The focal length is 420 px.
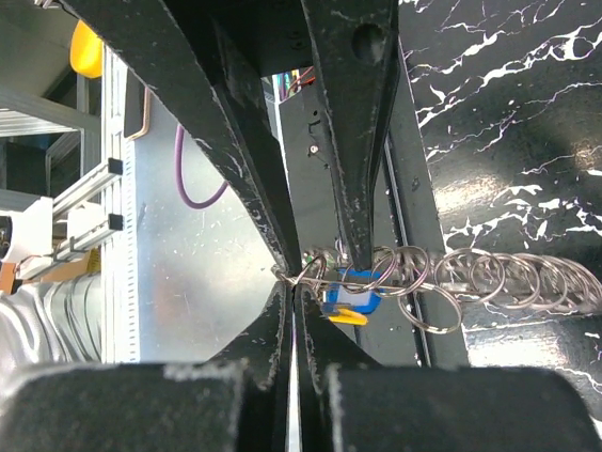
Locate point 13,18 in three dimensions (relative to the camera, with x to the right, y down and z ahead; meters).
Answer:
(-1.809, -1.302, 2.612)

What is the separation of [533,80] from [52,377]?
0.40 meters

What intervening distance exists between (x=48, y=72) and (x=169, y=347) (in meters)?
2.88

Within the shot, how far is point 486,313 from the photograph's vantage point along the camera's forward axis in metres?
0.34

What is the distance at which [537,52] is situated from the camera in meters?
0.34

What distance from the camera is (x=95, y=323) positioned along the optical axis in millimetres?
883

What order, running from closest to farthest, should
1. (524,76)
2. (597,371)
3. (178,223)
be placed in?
(597,371), (524,76), (178,223)

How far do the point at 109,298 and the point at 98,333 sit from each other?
200 millimetres

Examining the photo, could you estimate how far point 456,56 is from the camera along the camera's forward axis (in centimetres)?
38.8

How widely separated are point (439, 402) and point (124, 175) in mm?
803

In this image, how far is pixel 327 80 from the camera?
0.10 metres

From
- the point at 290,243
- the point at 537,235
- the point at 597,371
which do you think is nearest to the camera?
the point at 290,243

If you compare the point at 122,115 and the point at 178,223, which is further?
the point at 122,115

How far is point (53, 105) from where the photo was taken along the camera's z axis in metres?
2.21

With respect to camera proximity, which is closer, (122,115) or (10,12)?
(122,115)

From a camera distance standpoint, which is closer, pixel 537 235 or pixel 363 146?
pixel 363 146

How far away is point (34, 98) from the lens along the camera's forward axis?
2150 mm

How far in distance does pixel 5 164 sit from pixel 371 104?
2870 mm

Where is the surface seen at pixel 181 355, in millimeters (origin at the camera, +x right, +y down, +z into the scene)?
(-169, 183, 587)

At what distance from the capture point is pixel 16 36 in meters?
2.62

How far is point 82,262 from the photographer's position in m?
1.02

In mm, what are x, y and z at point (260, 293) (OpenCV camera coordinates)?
(-49, 82, 507)

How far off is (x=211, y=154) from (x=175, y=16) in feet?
0.13
